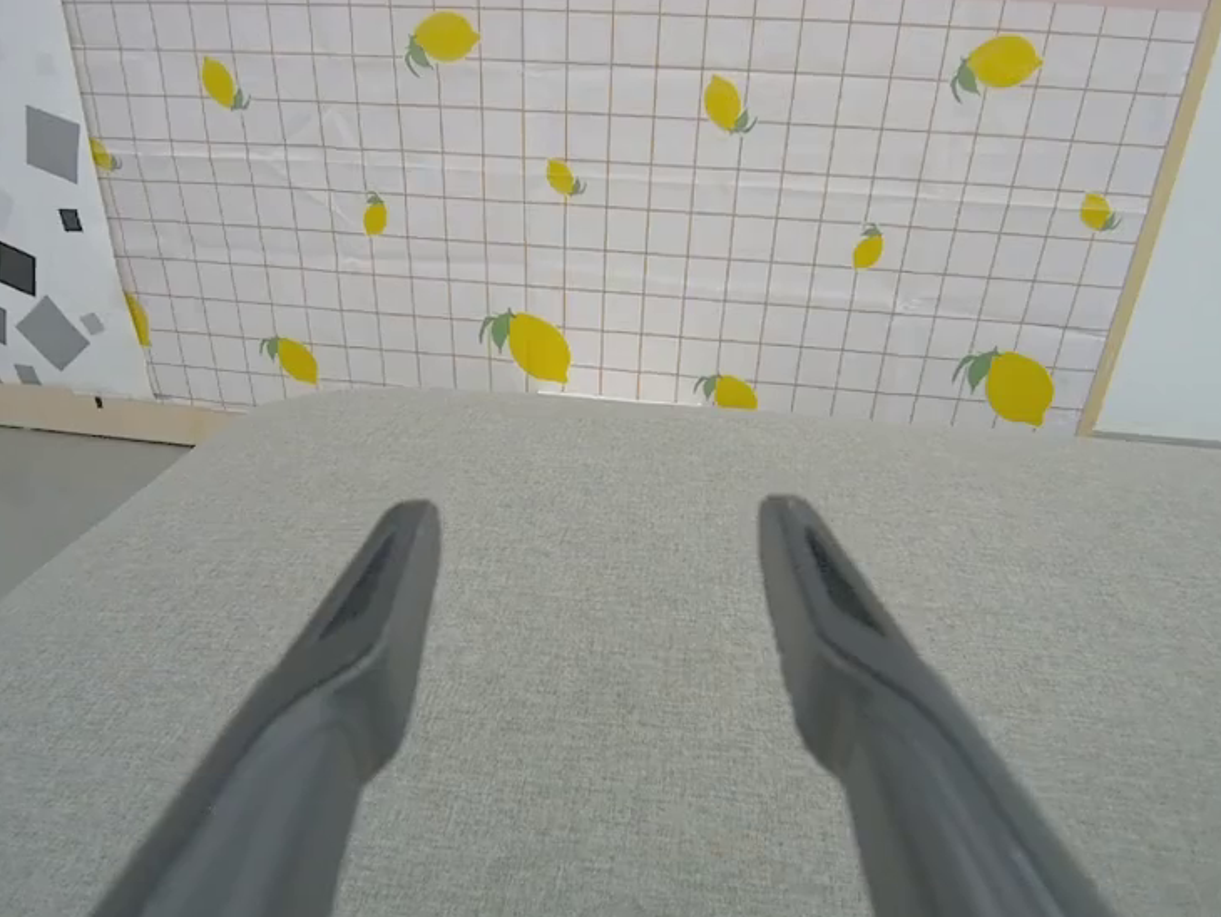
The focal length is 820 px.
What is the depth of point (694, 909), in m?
0.235
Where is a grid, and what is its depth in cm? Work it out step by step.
Position in the image: (691, 280)
Edges: (102, 186), (1145, 215)
Size in pixels = √((1145 - 102)² + (215 - 186)²) = 1043 px
Real size ≈ 125.7 cm
Depth = focal length × real size / size in pixels = 820 × 125.7 / 1043 = 98.8 cm
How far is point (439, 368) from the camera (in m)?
1.115
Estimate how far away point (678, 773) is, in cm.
27.5
